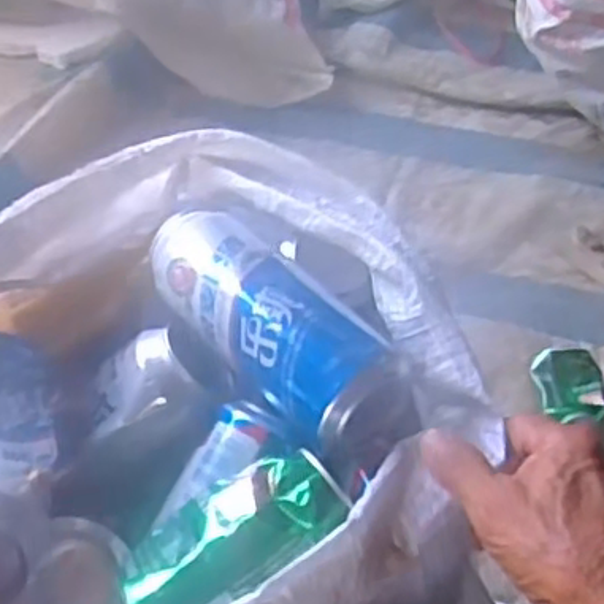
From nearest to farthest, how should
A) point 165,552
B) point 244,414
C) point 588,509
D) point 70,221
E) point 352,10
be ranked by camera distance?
1. point 588,509
2. point 165,552
3. point 244,414
4. point 70,221
5. point 352,10

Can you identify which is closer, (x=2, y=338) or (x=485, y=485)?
(x=485, y=485)

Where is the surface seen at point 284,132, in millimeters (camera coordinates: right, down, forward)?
(-25, -263, 1461)

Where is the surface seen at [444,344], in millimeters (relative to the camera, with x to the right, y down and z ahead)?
(76, 23, 491)

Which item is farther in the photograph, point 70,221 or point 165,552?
point 70,221

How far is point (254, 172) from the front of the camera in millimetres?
571

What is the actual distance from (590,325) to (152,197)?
715 mm

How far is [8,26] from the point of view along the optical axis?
1.614 meters

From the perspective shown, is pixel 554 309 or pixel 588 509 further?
pixel 554 309

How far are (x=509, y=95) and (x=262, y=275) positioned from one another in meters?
1.045

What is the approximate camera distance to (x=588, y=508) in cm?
39.0

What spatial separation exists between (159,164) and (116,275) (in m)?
0.072

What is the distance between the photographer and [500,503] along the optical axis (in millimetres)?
405

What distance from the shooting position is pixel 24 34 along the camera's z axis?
161.1cm

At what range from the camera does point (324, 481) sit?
0.444m

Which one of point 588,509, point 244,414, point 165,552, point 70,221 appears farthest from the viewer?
point 70,221

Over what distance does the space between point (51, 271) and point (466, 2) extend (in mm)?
1216

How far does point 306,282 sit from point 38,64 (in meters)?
1.163

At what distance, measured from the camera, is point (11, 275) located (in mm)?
544

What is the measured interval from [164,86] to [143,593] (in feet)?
3.762

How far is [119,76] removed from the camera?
143.8 cm

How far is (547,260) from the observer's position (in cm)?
119.6

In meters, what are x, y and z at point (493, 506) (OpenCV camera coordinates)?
(0.085, 0.091, 0.405)
